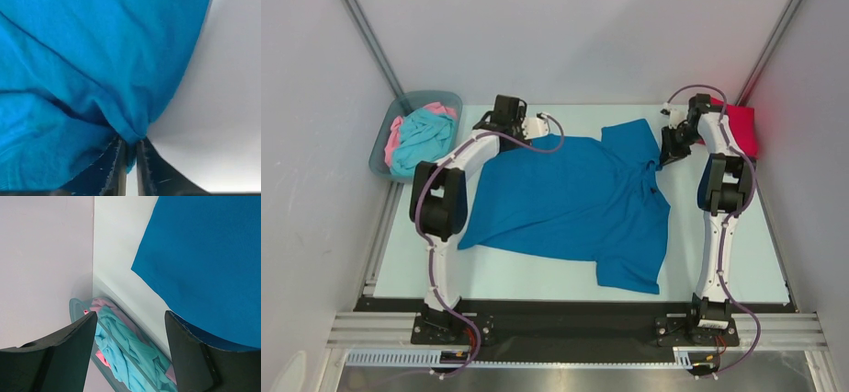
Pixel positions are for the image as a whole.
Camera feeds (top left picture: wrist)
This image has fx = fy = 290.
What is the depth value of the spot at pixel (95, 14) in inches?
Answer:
5.3
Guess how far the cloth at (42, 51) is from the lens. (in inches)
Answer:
6.0
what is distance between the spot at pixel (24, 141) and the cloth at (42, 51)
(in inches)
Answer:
2.4
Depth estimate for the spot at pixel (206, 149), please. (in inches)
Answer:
5.5
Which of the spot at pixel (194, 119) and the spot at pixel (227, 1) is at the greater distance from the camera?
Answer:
spot at pixel (194, 119)
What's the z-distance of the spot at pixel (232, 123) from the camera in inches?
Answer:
5.1
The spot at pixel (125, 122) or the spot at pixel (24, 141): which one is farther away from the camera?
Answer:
spot at pixel (24, 141)
